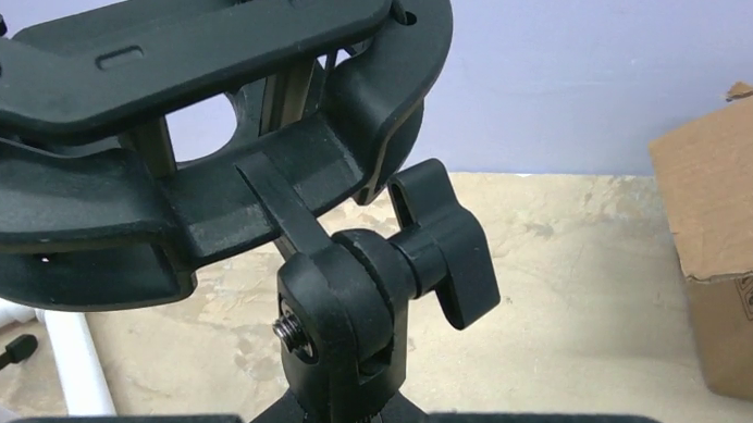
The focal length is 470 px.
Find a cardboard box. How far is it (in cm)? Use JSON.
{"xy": [728, 159], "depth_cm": 25.4}
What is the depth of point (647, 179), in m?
0.412
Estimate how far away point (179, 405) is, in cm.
31.6
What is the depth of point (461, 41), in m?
0.353
